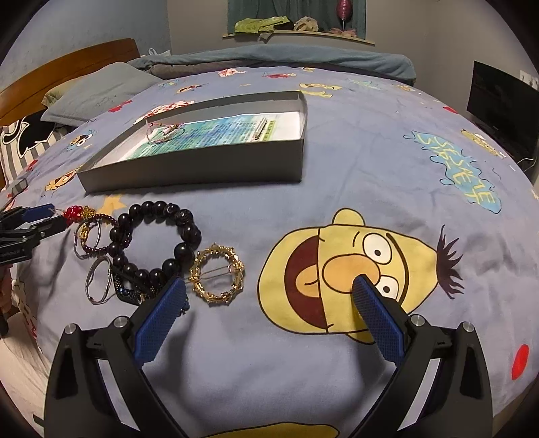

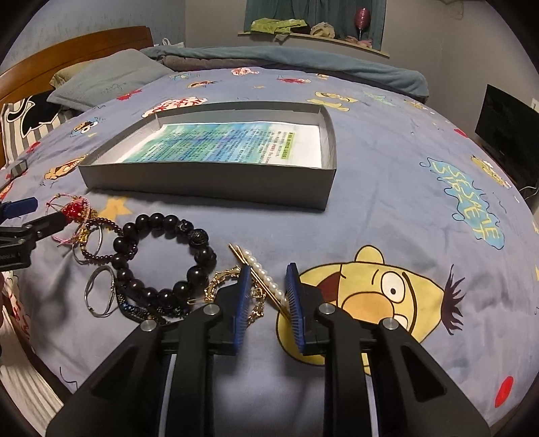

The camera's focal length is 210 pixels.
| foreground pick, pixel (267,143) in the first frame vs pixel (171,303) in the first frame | pixel (171,303) in the first frame |
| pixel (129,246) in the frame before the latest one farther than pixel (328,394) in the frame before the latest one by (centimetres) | 6.9 |
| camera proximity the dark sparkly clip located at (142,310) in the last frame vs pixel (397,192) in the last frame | dark sparkly clip located at (142,310) in the last frame |
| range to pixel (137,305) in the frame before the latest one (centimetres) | 12.7 |
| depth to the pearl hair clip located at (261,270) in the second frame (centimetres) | 12.8 |
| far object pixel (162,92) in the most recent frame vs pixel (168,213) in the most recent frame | pixel (162,92) in the most recent frame |
